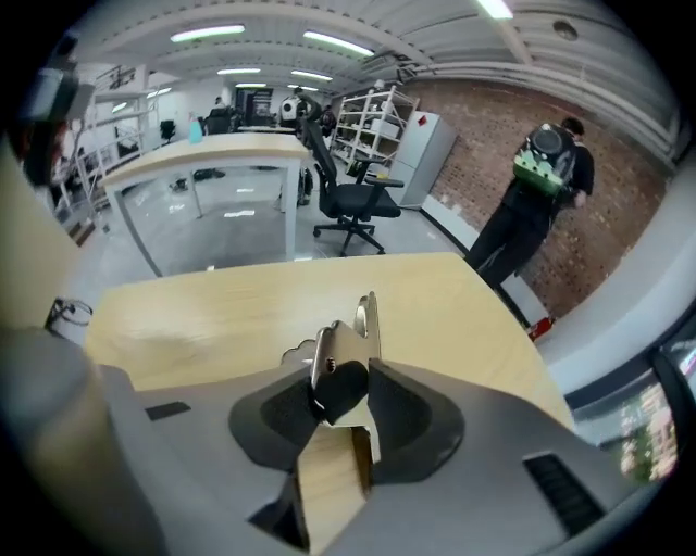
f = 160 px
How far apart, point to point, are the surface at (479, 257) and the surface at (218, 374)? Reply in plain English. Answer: As the crow flies, the surface at (479, 257) to the surface at (218, 374) is 150.2 cm.
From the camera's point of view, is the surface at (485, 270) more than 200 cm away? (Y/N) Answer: N
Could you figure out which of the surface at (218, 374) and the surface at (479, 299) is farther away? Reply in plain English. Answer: Of the surface at (218, 374) and the surface at (479, 299), the one with the larger depth is the surface at (479, 299).
